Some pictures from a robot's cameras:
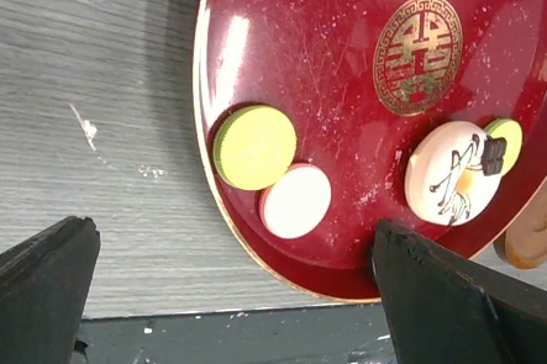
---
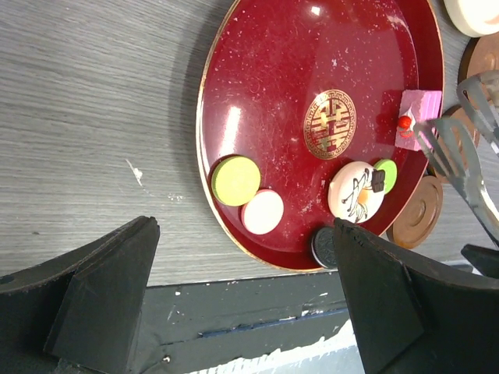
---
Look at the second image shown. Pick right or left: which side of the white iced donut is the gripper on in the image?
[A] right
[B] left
B
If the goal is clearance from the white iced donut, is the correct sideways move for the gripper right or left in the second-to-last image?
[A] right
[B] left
B
